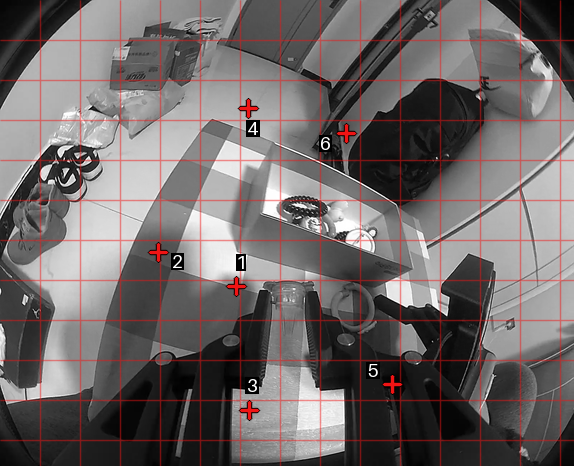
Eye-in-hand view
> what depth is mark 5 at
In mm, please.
63 millimetres.
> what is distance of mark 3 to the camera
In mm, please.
138 millimetres.
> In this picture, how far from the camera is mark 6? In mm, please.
1139 millimetres.
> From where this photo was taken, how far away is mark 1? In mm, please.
185 millimetres.
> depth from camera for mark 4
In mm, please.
1068 millimetres.
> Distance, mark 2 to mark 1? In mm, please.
75 millimetres.
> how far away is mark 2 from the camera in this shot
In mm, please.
163 millimetres.
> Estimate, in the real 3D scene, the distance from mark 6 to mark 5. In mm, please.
1317 millimetres.
